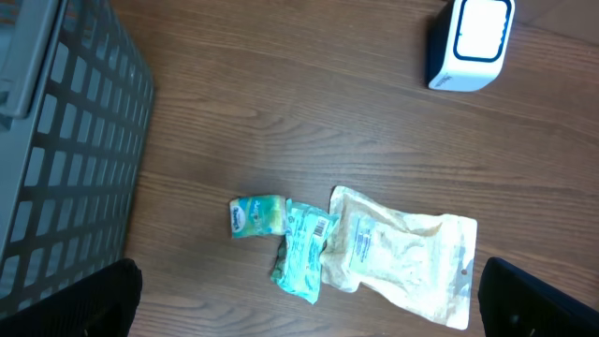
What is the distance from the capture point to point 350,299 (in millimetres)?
451

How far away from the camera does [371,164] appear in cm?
46.5

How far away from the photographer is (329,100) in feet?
1.524

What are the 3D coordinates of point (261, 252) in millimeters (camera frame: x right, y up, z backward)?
(-58, -120, -442)

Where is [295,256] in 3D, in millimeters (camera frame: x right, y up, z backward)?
(-8, -119, -412)

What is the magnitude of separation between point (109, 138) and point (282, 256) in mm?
255

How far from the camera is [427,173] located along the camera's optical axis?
0.473 metres

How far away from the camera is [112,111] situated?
0.312m

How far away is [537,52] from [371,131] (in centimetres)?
32.4

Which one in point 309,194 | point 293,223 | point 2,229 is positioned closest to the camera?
point 2,229

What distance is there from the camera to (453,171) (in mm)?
478

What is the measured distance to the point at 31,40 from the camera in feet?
0.630

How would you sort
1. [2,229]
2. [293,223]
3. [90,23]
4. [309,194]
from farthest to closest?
[309,194]
[293,223]
[90,23]
[2,229]

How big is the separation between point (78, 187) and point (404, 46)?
47.4 centimetres

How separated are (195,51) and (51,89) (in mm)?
264

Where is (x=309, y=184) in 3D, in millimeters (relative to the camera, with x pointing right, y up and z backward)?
(12, -23, -454)

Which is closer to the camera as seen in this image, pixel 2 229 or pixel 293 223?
pixel 2 229

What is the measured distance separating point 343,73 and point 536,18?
1.152 feet

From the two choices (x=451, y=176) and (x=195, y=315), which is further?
(x=451, y=176)

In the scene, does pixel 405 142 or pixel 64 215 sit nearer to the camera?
pixel 64 215

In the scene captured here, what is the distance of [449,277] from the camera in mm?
439

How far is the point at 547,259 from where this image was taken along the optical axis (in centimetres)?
48.5

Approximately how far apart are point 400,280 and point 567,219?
0.314 m
